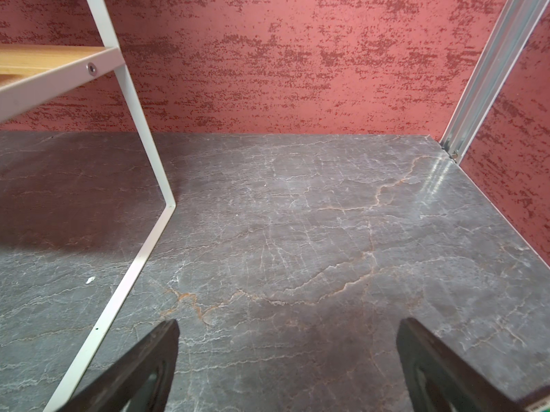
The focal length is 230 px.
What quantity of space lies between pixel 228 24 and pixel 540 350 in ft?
1.585

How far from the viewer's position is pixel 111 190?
32.0 centimetres

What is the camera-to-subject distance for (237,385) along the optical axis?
0.548 ft

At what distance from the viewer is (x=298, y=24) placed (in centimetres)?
33.8

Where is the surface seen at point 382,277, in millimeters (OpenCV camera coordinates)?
(104, 65, 220)

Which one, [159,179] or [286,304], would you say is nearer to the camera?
[286,304]

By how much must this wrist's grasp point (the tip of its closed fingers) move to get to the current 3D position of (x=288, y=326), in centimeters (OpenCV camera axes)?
(0.7, 4.4, 9.7)

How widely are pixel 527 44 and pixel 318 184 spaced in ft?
1.120

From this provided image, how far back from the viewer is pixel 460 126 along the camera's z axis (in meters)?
0.396

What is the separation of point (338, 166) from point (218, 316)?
25.3 centimetres

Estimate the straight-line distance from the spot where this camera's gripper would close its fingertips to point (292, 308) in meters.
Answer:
0.113

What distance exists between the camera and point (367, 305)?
0.664 ft

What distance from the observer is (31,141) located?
41.3cm

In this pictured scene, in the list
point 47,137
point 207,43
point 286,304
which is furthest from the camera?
point 47,137

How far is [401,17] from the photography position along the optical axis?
12.76 inches

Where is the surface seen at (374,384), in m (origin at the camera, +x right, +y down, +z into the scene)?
(0.071, 0.119, 0.164)

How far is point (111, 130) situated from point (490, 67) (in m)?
0.669

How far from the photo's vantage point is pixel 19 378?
0.576ft

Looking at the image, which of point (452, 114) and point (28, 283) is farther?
point (452, 114)

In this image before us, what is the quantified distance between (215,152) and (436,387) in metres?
0.368

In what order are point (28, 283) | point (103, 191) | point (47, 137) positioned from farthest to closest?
point (47, 137) → point (103, 191) → point (28, 283)

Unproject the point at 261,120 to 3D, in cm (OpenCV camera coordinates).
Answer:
(-2.4, -15.1, 43.7)

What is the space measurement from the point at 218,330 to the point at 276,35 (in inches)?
14.76

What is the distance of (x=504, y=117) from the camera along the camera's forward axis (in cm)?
33.4

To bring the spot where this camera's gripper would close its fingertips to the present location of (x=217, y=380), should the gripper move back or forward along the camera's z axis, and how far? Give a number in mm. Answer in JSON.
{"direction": "forward", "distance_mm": 73}

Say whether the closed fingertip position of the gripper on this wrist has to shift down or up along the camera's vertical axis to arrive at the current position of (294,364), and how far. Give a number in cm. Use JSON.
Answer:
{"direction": "down", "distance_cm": 6.2}
